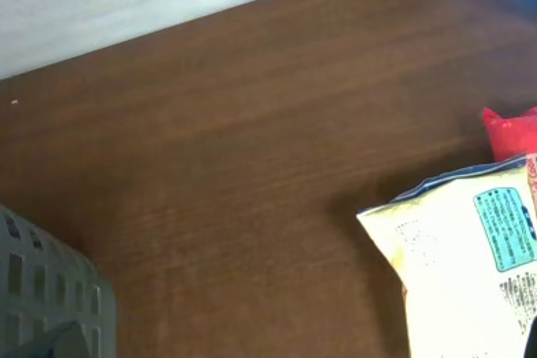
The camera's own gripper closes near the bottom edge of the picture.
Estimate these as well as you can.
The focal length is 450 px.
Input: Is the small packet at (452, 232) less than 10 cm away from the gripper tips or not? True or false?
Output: false
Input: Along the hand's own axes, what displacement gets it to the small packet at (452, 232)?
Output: 10.5 cm right, then 10.2 cm down, then 20.8 cm forward
